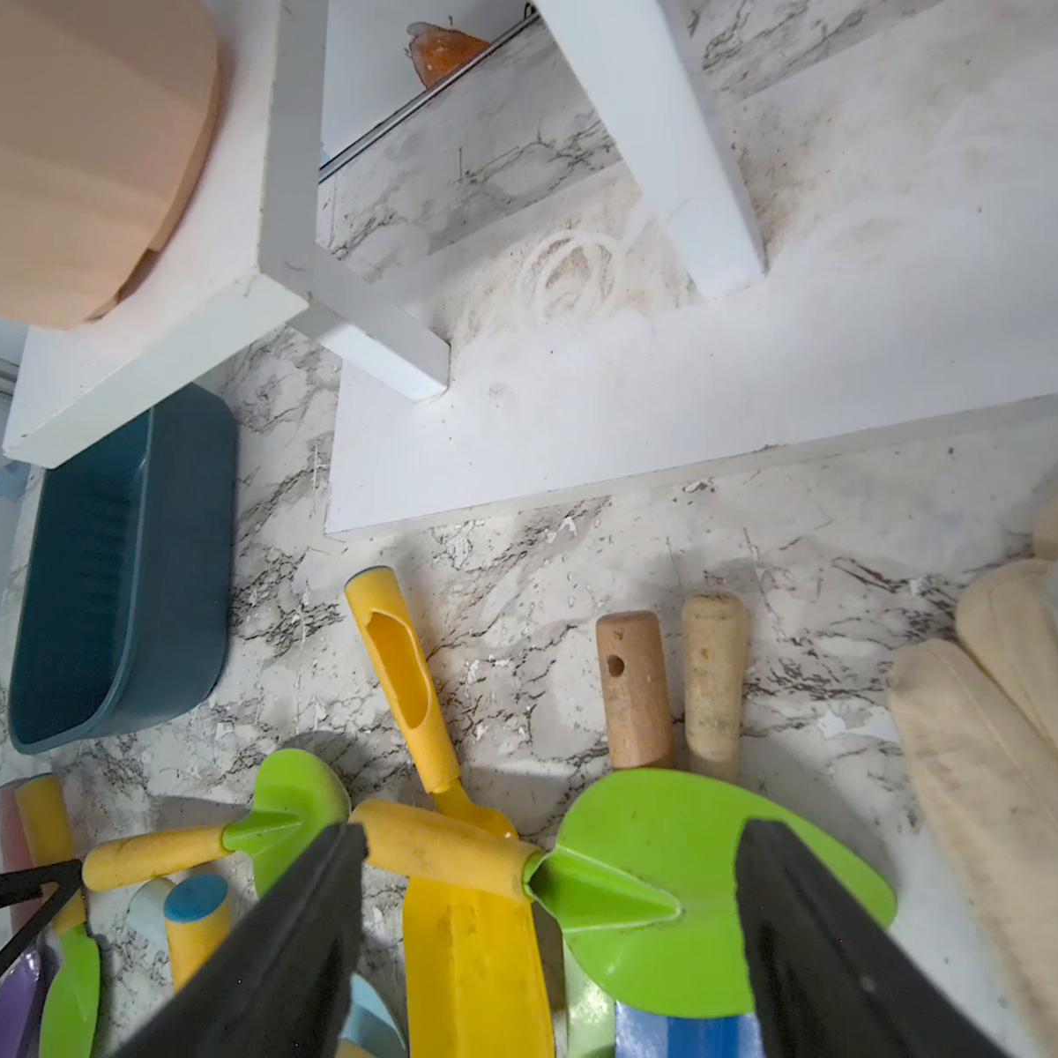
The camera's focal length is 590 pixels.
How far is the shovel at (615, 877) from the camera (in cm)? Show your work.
Actual size ≈ 6.8 cm
Edge pixels: (573, 955), (675, 772)
Apparent size = sqrt((675 - 573)^2 + (955 - 772)^2) = 210 px
Distance = focal length * actual size / apparent size = 590 * 6.8 / 210 = 19.1 cm
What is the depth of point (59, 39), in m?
0.133
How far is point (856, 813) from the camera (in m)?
0.188
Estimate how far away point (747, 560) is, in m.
0.225
